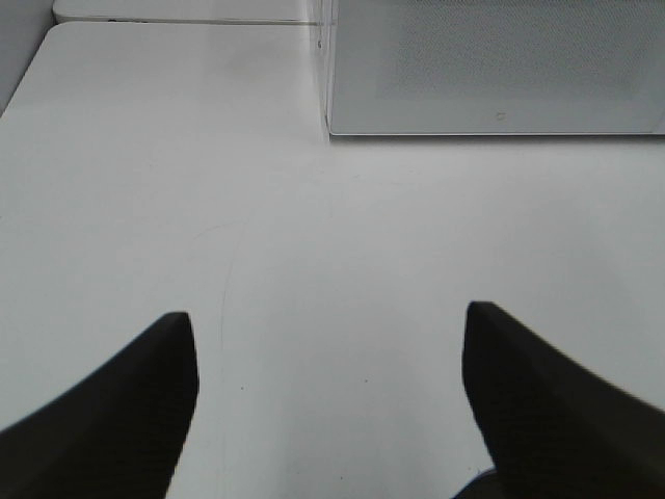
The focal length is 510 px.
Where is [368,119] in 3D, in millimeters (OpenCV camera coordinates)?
(40, -114, 542)

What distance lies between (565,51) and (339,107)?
8.81 inches

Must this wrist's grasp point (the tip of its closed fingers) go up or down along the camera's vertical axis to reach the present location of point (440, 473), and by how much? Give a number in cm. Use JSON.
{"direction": "down", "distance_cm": 13.4}

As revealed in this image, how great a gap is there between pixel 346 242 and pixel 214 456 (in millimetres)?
211

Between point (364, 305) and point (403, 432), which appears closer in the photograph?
point (403, 432)

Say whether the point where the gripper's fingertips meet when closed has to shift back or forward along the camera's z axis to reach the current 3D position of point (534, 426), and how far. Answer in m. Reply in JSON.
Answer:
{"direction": "back", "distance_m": 0.034}

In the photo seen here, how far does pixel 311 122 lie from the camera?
1.944 ft

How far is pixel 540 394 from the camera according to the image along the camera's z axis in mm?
84

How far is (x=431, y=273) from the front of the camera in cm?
45.4

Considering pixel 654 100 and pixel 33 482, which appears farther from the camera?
pixel 654 100

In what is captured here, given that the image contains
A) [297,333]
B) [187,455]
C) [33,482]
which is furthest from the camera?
[297,333]

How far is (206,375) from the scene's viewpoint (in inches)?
15.22

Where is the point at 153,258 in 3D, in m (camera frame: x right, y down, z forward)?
(-0.158, 0.028, 0.458)

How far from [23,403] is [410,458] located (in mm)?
276

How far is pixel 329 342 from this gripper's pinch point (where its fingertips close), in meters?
0.29

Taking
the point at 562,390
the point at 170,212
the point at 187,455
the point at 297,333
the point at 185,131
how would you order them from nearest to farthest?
the point at 562,390 → the point at 187,455 → the point at 297,333 → the point at 170,212 → the point at 185,131

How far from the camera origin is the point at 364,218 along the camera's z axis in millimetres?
495

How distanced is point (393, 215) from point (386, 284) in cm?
8.2

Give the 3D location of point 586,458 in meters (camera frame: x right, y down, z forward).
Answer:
(0.035, 0.031, 0.070)

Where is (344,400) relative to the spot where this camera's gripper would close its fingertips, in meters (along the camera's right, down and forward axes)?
(0.010, 0.096, 0.256)

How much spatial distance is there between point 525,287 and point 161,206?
0.34 m

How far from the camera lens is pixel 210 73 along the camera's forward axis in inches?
25.75

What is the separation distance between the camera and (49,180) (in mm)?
520

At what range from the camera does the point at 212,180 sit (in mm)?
526

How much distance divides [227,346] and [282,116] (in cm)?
29.6

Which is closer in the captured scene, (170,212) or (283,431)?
(283,431)

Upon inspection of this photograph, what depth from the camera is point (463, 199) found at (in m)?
0.52
